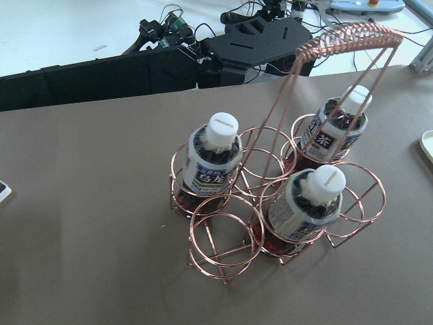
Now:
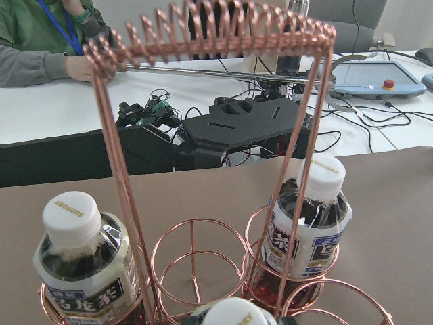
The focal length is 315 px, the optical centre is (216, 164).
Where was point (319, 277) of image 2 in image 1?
[338, 162]
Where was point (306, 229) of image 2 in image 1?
[342, 132]
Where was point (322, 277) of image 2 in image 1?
[340, 161]
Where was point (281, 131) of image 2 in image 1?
[291, 51]
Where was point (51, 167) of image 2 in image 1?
[100, 85]
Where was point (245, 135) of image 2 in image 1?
[263, 56]
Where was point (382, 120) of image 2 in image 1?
hidden
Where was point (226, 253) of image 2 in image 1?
[260, 151]
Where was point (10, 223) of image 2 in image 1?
[88, 134]
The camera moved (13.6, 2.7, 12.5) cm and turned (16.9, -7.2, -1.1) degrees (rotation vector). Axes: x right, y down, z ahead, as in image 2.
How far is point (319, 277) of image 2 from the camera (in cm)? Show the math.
Match in image 1: (338, 162)
Lens distortion: small
With the camera's turn undone = (338, 162) rotated by (-16.9, 7.2, 1.1) degrees = (392, 264)
Disparity in x = 392 − 319 = 73 px
Pixels from centre = 392 − 216 = 176 px
Depth = (focal length × move right − pixels from centre × move ahead) ÷ disparity = (315 × 13.6 − 176 × 12.5) ÷ 73 = (4284 − 2200) ÷ 73 = 2084 ÷ 73 = 28.5 cm
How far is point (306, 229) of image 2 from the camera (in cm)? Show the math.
Match in image 1: (342, 132)
Lens distortion: small
With the camera's turn undone = (342, 132) rotated by (-16.9, 7.2, 1.1) degrees = (393, 230)
Disparity in x = 393 − 306 = 87 px
Pixels from centre = 393 − 216 = 177 px
Depth = (focal length × move right − pixels from centre × move ahead) ÷ disparity = (315 × 13.6 − 177 × 12.5) ÷ 87 = (4284 − 2212.5) ÷ 87 = 2071.5 ÷ 87 = 23.8 cm
